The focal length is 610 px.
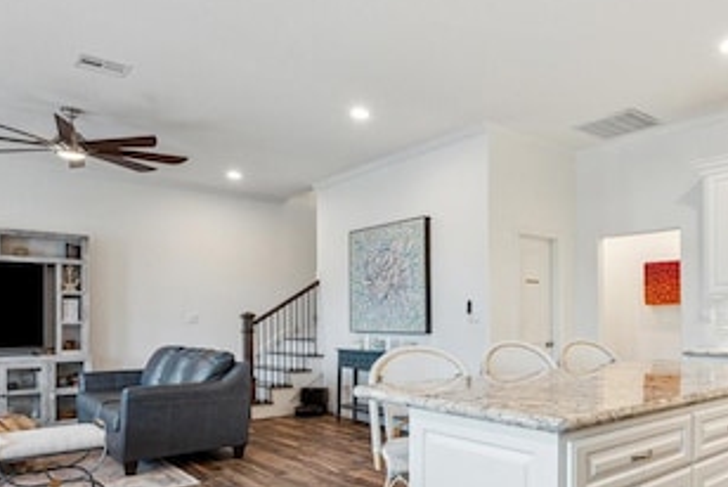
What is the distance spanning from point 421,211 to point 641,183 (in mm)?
2201

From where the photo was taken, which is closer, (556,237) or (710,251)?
(710,251)

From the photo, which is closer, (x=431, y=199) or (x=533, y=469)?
(x=533, y=469)

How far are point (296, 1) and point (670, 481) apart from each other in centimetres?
311

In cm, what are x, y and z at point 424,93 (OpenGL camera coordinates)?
(53, 114, -489)

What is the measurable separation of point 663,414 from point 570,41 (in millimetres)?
2833

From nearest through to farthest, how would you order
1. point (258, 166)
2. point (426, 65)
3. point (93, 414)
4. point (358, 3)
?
1. point (358, 3)
2. point (426, 65)
3. point (93, 414)
4. point (258, 166)

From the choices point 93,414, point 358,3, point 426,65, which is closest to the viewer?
point 358,3

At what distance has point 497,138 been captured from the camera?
220 inches

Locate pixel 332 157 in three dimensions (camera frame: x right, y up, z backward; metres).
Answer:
(-0.24, 0.88, -6.90)

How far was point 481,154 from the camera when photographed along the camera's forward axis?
18.4 ft

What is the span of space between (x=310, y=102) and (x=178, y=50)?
111cm

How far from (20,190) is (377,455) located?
648 cm

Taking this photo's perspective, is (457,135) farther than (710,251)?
Yes

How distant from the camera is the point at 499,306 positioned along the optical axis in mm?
5421

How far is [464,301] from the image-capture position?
18.6 ft

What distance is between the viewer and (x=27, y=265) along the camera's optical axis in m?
7.37

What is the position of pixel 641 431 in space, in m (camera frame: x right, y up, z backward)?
(0.82, -0.55, -1.61)

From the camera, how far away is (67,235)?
7.58 m

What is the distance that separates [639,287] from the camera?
6.94 m

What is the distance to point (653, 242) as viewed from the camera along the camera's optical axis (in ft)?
22.9

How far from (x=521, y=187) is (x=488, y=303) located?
1.17 m

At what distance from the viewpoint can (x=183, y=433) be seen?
508 cm
